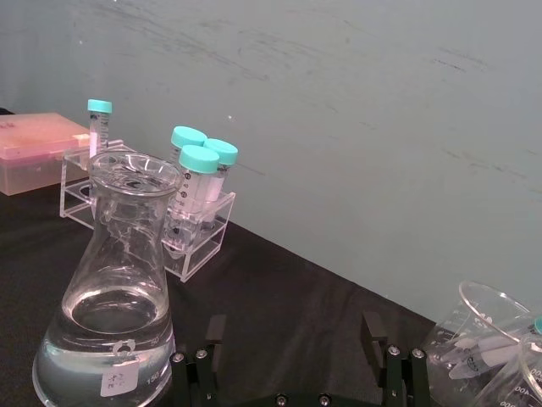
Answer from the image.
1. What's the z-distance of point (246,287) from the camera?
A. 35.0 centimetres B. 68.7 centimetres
A
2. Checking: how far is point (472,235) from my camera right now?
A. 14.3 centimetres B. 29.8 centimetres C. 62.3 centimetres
C
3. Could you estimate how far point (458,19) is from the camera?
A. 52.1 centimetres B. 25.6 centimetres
A
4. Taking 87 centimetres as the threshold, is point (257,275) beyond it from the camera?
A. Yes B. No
B
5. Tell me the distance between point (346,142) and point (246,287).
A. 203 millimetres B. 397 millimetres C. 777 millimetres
B
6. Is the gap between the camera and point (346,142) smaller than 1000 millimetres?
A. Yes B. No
A
